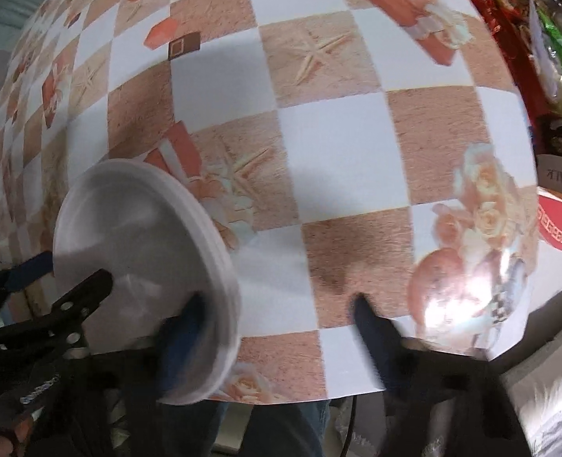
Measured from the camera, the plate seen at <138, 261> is 5.3 inches away.
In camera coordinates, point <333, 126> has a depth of 4.7 inches.
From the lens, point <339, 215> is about 4.9 inches away.
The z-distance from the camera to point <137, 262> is 5.3 inches.
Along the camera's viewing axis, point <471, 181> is 4.3 inches out.
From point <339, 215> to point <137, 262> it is 4.9 inches.
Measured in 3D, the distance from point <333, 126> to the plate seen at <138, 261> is 5.5 inches.
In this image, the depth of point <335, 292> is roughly 5.2 inches.
